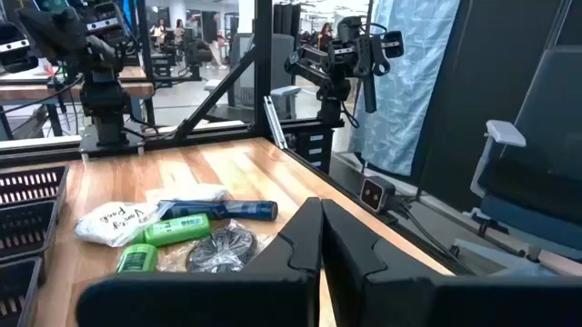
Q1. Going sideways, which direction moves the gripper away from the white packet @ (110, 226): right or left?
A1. right

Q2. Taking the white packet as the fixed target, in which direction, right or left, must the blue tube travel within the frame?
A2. left

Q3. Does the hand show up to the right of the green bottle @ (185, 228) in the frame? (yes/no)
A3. yes

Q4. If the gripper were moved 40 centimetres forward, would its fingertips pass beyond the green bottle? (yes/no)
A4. yes

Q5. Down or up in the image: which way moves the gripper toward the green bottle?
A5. down

